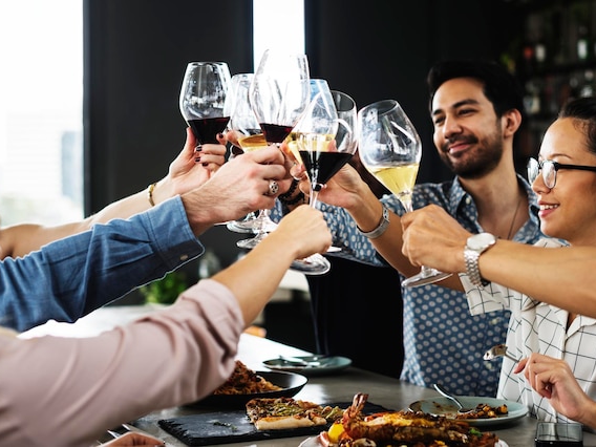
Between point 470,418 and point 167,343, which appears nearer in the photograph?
point 167,343

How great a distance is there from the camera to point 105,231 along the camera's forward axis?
70.3 inches

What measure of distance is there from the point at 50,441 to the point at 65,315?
0.82 metres

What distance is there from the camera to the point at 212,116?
185cm

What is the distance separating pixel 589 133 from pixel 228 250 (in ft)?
13.1

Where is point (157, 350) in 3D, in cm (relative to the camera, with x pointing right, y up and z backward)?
(-18, -16, -111)

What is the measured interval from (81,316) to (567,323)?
1211mm

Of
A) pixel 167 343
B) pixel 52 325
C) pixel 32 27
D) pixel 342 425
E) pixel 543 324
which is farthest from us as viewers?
pixel 32 27

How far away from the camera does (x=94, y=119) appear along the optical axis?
19.0 ft

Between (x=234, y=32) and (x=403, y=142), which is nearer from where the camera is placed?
(x=403, y=142)

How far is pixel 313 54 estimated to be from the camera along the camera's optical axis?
20.9 feet

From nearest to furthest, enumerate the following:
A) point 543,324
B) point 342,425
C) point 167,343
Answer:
point 167,343 → point 342,425 → point 543,324

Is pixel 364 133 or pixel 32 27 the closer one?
pixel 364 133

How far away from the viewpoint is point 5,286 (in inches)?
69.0

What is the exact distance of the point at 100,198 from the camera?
19.1ft

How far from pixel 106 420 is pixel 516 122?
287 centimetres

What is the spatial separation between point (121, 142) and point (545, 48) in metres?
3.15

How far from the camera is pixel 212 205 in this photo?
1.70 metres

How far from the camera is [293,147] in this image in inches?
63.6

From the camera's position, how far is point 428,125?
21.9ft

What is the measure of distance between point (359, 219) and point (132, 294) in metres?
3.79

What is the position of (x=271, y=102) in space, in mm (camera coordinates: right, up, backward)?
(-49, 220, -1570)

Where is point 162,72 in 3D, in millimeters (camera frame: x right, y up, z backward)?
(-917, 1017, -5829)
